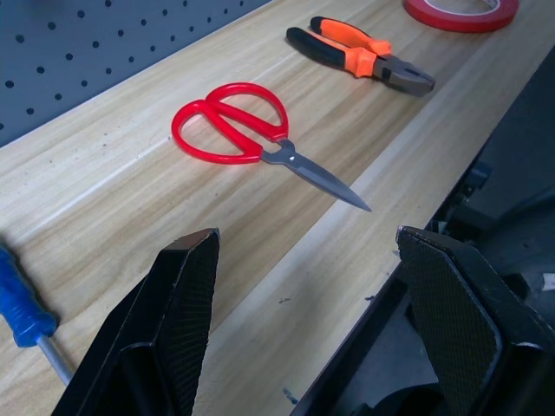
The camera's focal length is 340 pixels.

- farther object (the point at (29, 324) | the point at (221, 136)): The point at (221, 136).
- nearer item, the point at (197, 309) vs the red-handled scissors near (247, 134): The point at (197, 309).
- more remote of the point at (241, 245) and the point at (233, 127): The point at (233, 127).
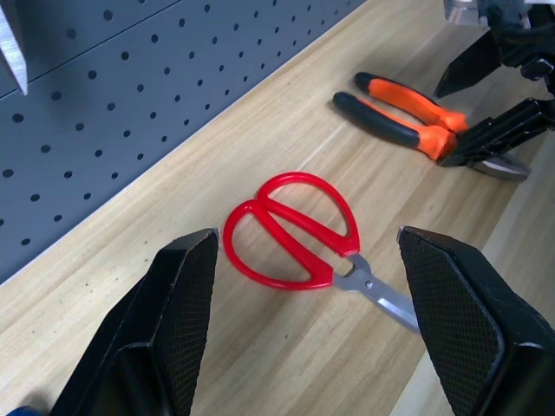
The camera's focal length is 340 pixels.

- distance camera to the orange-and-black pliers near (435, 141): 10.2 inches.
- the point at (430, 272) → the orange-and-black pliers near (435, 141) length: 8.1 inches.
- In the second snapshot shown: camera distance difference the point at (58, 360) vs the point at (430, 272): 4.4 inches.
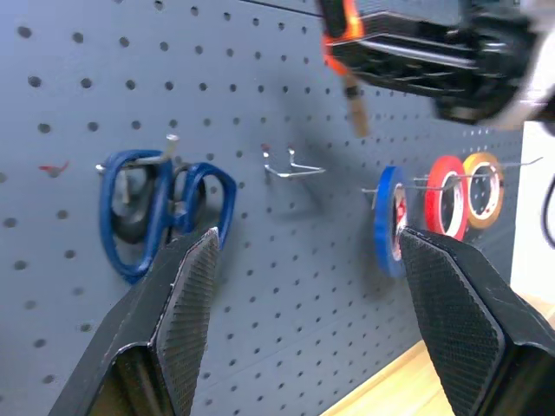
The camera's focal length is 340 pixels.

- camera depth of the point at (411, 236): 4.1 inches.
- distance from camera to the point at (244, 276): 10.9 inches.
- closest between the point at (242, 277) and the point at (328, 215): The point at (242, 277).
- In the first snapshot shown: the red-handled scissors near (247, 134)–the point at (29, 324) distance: 7.2 inches.
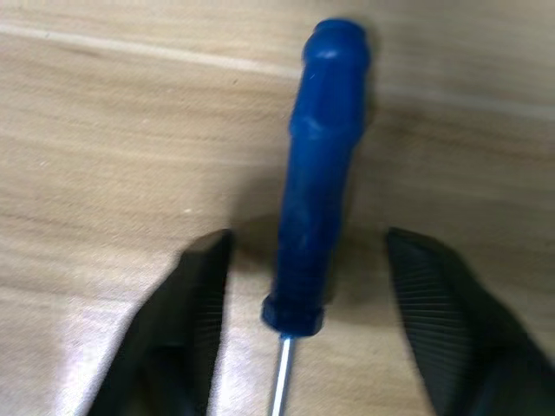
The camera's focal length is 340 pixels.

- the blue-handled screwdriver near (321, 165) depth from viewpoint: 3.4 inches.
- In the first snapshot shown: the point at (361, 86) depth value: 11.8 inches.
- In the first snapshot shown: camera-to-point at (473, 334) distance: 2.5 inches.
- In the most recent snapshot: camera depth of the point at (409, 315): 3.4 inches.
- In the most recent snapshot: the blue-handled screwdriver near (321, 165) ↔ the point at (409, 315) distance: 1.7 inches.
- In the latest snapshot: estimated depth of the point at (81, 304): 4.1 inches.
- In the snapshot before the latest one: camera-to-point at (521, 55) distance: 6.7 inches.
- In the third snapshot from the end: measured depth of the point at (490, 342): 2.4 inches.
